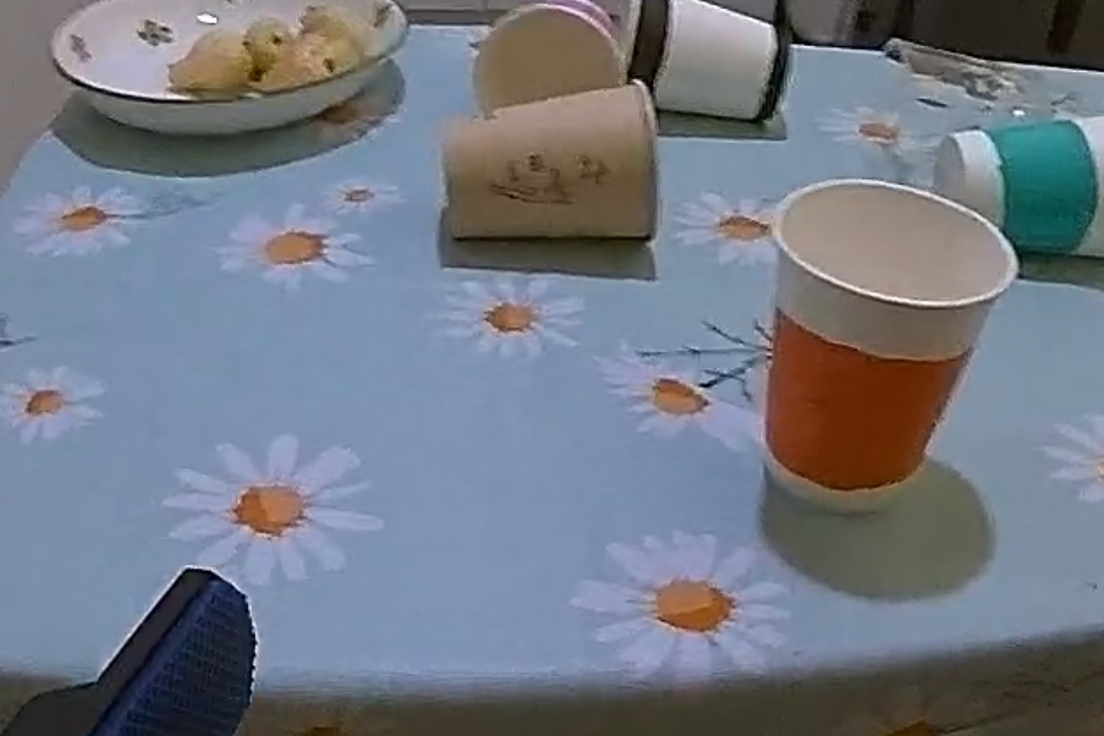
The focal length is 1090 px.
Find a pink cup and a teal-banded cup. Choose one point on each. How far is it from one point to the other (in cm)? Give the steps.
Pink cup: at (543, 46), depth ≈ 52.1 cm
Teal-banded cup: at (1045, 189), depth ≈ 48.4 cm
Difference across the image ≈ 24.6 cm
Depth difference = 52.1 - 48.4 = 3.7 cm
Total distance = sqrt(difference across the image^2 + depth difference^2) = sqrt(24.6^2 + 3.7^2) = 24.9 cm
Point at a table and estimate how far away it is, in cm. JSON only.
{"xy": [337, 441], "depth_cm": 34.5}
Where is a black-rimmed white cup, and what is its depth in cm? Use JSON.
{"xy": [705, 46], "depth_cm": 56.8}
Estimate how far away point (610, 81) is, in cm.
52.9
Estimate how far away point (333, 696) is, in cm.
26.3
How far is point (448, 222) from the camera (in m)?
0.473
